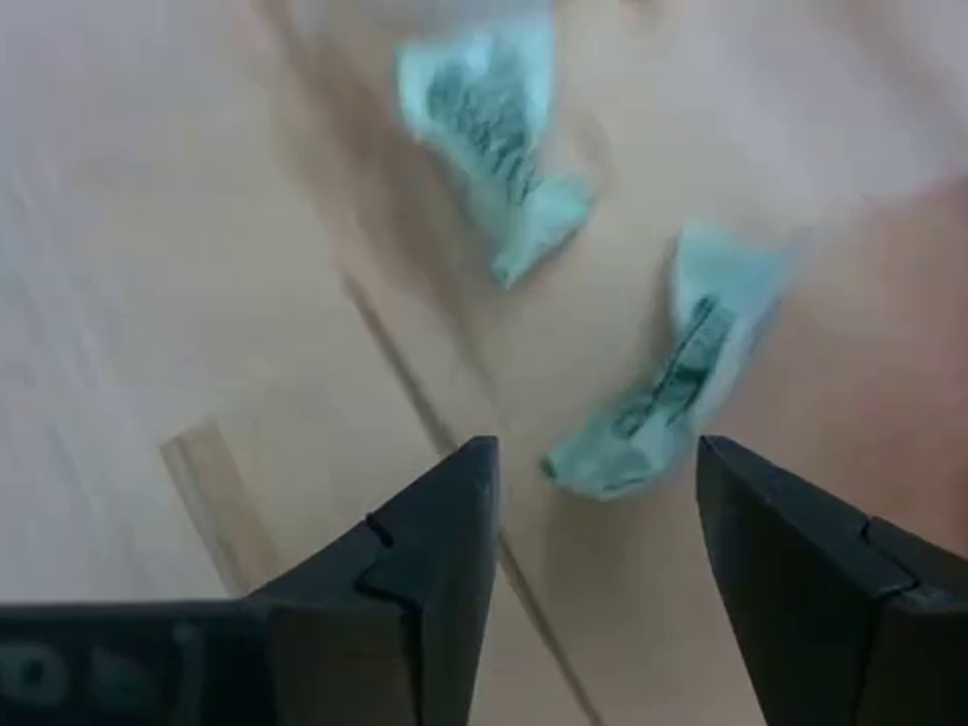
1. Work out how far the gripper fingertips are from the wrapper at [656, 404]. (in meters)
0.014m
